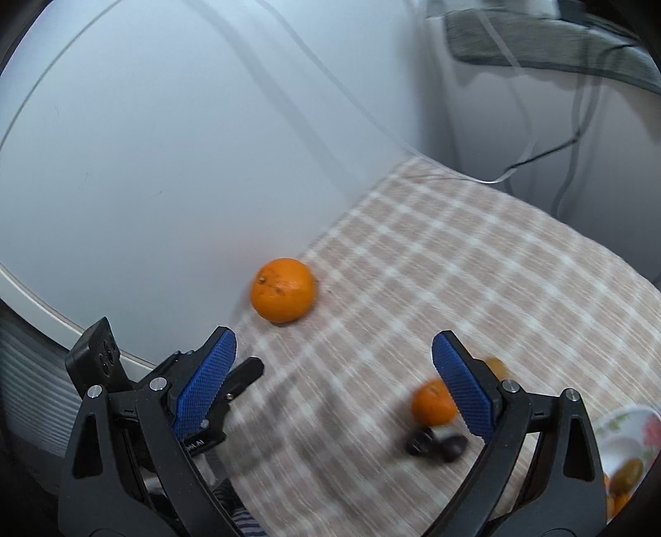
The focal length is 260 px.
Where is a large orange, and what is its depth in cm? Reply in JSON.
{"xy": [283, 293], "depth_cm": 25.0}
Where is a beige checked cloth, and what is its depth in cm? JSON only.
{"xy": [434, 252], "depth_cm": 25.1}
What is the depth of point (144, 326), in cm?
24.9
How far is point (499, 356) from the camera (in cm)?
16.7
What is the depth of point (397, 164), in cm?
36.0
